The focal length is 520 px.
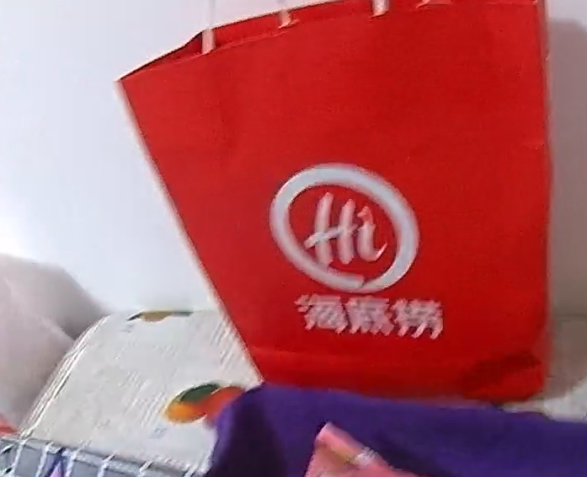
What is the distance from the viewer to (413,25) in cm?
21.3

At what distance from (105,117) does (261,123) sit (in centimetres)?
25.7

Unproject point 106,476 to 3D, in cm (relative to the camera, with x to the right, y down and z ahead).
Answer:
(-16.6, 18.4, 38.3)

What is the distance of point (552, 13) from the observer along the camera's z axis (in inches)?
11.34

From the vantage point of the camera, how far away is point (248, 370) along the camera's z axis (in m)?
0.451

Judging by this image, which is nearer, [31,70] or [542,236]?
[542,236]

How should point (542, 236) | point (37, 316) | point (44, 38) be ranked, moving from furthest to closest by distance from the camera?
point (37, 316), point (44, 38), point (542, 236)

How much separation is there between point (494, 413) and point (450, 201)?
0.141m

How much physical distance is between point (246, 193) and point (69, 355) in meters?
0.387

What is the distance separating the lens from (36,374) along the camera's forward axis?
56.6cm

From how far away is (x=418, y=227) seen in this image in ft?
0.883

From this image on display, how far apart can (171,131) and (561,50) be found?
0.814 feet

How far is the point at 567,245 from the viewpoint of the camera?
1.208 ft

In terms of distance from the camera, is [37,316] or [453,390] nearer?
[453,390]

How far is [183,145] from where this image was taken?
11.63 inches

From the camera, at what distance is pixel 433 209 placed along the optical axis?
0.849 feet

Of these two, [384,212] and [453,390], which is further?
[453,390]

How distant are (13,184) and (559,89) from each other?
0.563m

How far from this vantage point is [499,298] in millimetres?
276

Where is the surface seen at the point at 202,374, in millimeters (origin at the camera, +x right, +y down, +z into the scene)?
(-87, 121, 464)

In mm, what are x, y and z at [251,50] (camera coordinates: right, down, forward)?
(-25, -94, 248)

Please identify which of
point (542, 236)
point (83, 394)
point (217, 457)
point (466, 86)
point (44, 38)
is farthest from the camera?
point (83, 394)

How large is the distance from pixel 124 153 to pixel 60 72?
0.108m
